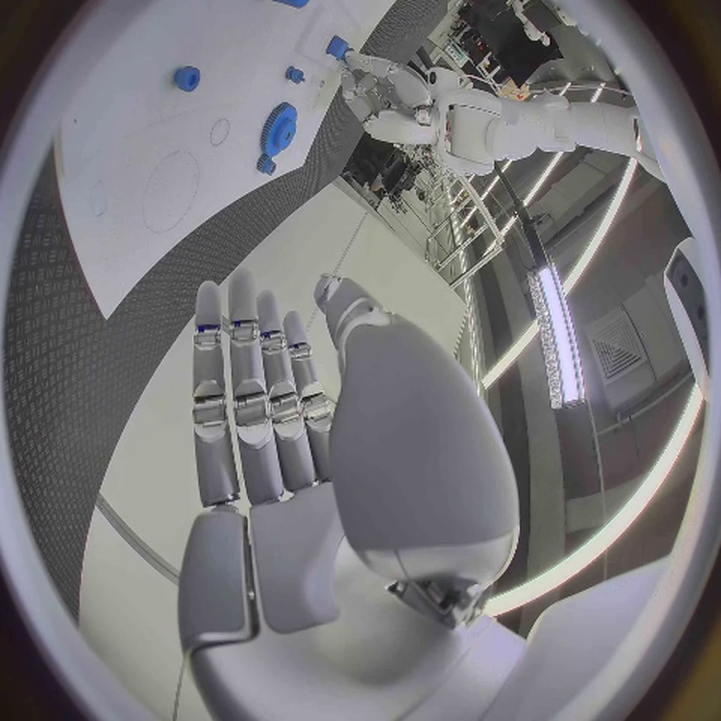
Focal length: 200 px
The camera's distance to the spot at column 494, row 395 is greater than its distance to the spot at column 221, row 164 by 1.773m.
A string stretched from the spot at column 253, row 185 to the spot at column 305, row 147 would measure 0.134m.
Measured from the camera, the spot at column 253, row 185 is 0.227m away.
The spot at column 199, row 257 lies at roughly 0.208m from the camera.
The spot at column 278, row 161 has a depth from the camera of 0.242m.
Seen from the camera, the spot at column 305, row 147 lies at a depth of 0.283m.
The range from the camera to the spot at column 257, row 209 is 0.286m.
